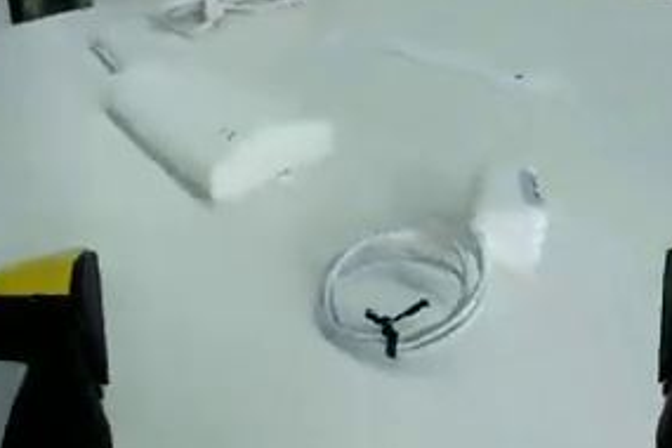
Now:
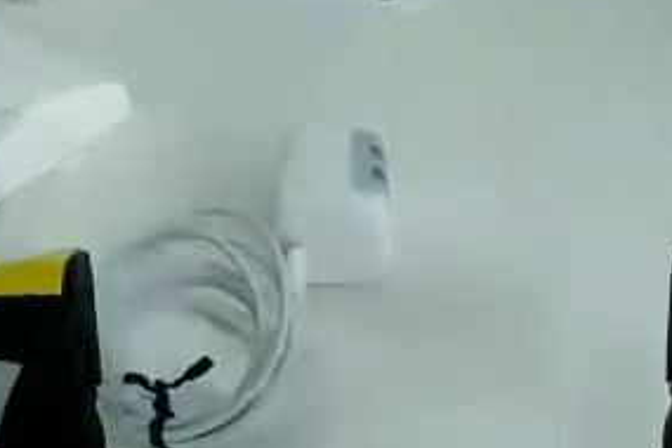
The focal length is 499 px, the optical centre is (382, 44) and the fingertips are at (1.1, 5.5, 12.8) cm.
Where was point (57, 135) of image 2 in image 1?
[274, 156]
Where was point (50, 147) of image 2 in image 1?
[268, 164]
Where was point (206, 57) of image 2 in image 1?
[379, 110]
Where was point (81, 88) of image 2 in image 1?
[293, 123]
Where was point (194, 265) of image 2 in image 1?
[414, 246]
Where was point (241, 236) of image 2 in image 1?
[450, 230]
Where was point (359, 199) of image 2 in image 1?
[530, 211]
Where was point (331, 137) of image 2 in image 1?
[506, 172]
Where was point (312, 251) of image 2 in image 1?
[496, 243]
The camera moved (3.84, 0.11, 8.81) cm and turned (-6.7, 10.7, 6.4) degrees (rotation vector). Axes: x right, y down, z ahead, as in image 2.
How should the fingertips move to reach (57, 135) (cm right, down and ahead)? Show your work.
In image 1: (274, 156)
Lens distortion: too large to triangulate
Depth ≈ 19.3 cm
Right of the camera ≈ -15.1 cm
Down from the camera ≈ 4.2 cm
Offset = (right, down, depth) − fingertips = (-15.1, 4.2, 19.3) − (1.1, 5.5, 12.8) = (-16.2, -1.3, 6.5) cm
Between the fingers? no
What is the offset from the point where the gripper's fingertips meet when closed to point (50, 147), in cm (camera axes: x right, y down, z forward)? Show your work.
In image 1: (268, 164)
Lens distortion: too large to triangulate
Depth ≈ 19.0 cm
Right of the camera ≈ -15.4 cm
Down from the camera ≈ 4.8 cm
Offset = (right, down, depth) − fingertips = (-15.4, 4.8, 19.0) − (1.1, 5.5, 12.8) = (-16.5, -0.7, 6.2) cm
Between the fingers? no
